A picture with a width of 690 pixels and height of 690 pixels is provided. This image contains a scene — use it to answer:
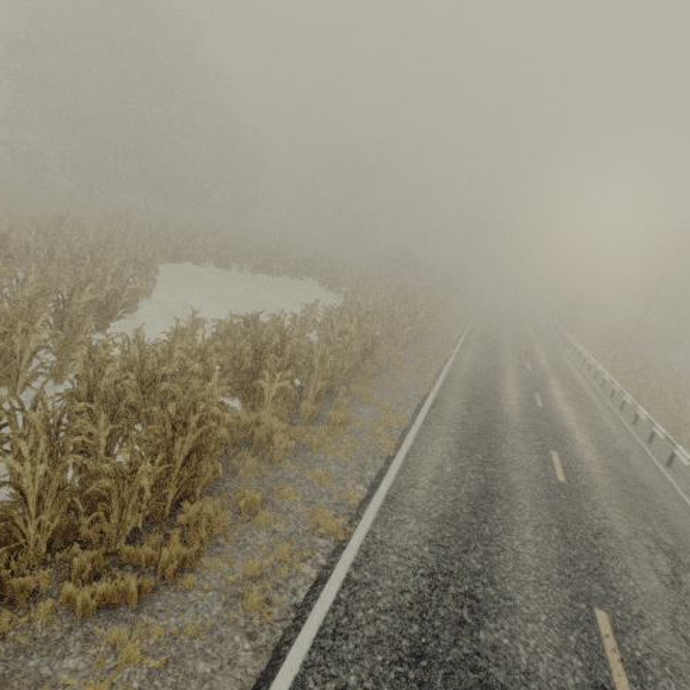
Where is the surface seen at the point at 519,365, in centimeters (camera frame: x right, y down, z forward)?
(868, 99, 2155)

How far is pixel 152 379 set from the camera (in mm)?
7719

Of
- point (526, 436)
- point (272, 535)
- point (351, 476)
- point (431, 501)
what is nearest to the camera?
point (272, 535)

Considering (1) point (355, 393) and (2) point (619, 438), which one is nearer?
(1) point (355, 393)

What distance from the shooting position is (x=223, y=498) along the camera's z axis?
7.33m

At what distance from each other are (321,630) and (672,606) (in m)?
5.76

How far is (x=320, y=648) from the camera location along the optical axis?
16.7 ft

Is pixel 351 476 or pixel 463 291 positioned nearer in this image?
pixel 351 476

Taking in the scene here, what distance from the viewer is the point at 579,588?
6.80 meters

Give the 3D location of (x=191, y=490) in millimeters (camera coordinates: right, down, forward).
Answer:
(-2230, 2127, 7003)

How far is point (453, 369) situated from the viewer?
17882 millimetres

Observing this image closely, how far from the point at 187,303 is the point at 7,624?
1685 cm

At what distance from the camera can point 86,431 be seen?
673 centimetres

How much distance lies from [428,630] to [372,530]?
1.81 m

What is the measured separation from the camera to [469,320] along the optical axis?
33813 millimetres

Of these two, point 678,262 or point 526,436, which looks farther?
point 678,262

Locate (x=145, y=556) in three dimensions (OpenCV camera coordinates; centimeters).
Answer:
(-238, 254, 583)

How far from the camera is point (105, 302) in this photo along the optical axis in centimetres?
1311

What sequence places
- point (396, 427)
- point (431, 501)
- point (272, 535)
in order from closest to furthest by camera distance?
point (272, 535) → point (431, 501) → point (396, 427)

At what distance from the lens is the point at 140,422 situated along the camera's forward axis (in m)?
7.60
